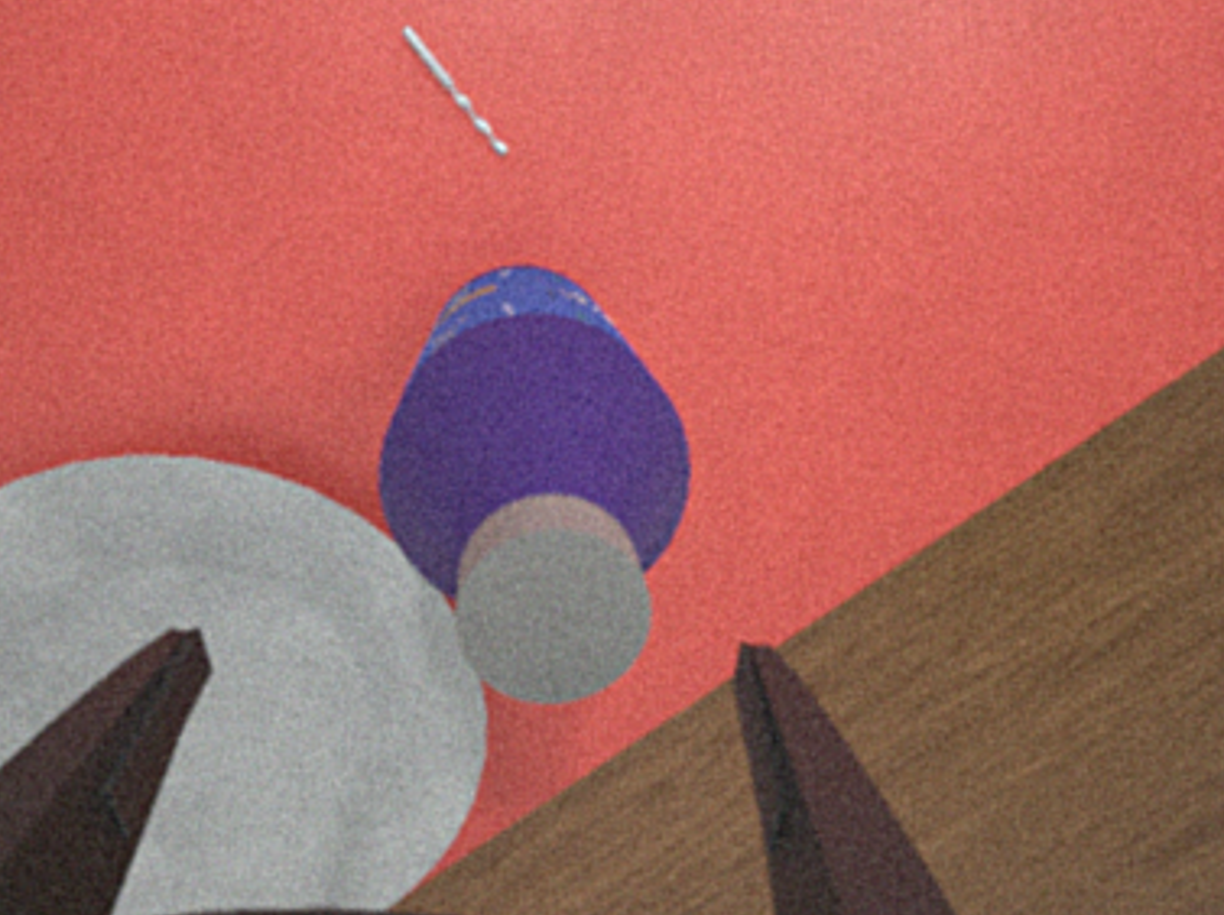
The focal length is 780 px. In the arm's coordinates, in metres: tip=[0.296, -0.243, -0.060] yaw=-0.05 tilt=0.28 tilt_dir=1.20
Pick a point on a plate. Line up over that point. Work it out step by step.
Plate: pixel (287, 715)
Spot straight below the gripper: (474, 617)
Offset right in the picture ~ -0.084 m
Offset up in the picture ~ -0.154 m
Picture right, in the arm's axes = (cos(yaw), sin(yaw)) = (cos(-0.05), sin(-0.05)) = (0.999, -0.050)
Picture up, in the arm's axes = (-sin(yaw), cos(yaw)) = (0.050, 0.999)
Move = offset right * picture right + offset up * picture up = -0.084 * (0.999, -0.050) + (-0.154) * (0.050, 0.999) = (-0.092, -0.150) m
New position = tip + move = (0.296, -0.243) + (-0.092, -0.150) = (0.204, -0.393) m
Length of the move = sqrt((-0.092)**2 + (-0.150)**2) = 0.176 m
Lined up before the move (within 0.02 m)? 0.176 >= 0.02, so no
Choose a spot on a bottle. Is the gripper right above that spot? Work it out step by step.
Bottle: pixel (521, 439)
Spot straight below the gripper: (474, 617)
Offset right in the picture ~ 0.008 m
Offset up in the picture ~ 0.018 m
Picture right, in the arm's axes = (cos(yaw), sin(yaw)) = (cos(-0.05), sin(-0.05)) = (0.999, -0.050)
Picture up, in the arm's axes = (-sin(yaw), cos(yaw)) = (0.050, 0.999)
Move = offset right * picture right + offset up * picture up = 0.008 * (0.999, -0.050) + 0.018 * (0.050, 0.999) = (0.009, 0.018) m
New position = tip + move = (0.296, -0.243) + (0.009, 0.018) = (0.305, -0.225) m
Length of the move = sqrt(0.009**2 + 0.018**2) = 0.02012 m
Lined up (within 0.02 m)? 0.02012 >= 0.02, so no
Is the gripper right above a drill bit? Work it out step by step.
Drill bit: pixel (449, 85)
Spot straight below the gripper: (474, 617)
Offset right in the picture ~ -0.014 m
Offset up in the picture ~ 0.094 m
Picture right, in the arm's axes = (cos(yaw), sin(yaw)) = (cos(-0.05), sin(-0.05)) = (0.999, -0.050)
Picture up, in the arm's axes = (-sin(yaw), cos(yaw)) = (0.050, 0.999)
Move = offset right * picture right + offset up * picture up = -0.014 * (0.999, -0.050) + 0.094 * (0.050, 0.999) = (-0.009, 0.095) m
New position = tip + move = (0.296, -0.243) + (-0.009, 0.095) = (0.287, -0.148) m
Length of the move = sqrt((-0.009)**2 + 0.095**2) = 0.095 m
Lined up (within 0.02 m)? 0.095 >= 0.02, so no
